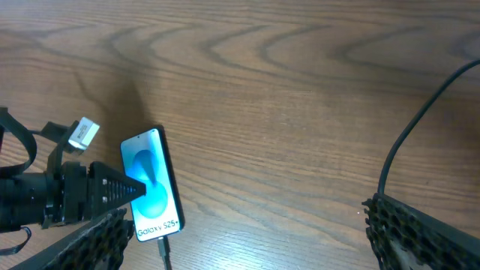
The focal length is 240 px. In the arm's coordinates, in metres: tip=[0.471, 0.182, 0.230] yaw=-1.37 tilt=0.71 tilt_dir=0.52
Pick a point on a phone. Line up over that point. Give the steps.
Phone: pixel (157, 212)
Where the gripper would land: (284, 202)
Offset right in the image ≈ -0.178 m
Offset up in the image ≈ -0.018 m
Image right, in the arm's axes = (cos(yaw), sin(yaw)) = (cos(-1.37), sin(-1.37)) = (0.199, -0.980)
Image up, in the arm's axes = (-sin(yaw), cos(yaw)) = (0.980, 0.199)
Move = offset right × image right + offset up × image up = -0.178 × (0.199, -0.980) + (-0.018) × (0.980, 0.199) = (-0.053, 0.171) m
Goal = tip + move = (0.471, 0.182) + (-0.053, 0.171) = (0.418, 0.353) m
Distance to move = √((-0.053)² + 0.171²) = 0.179 m
Lined up already (within 0.02 m)? 0.179 ≥ 0.02, so no
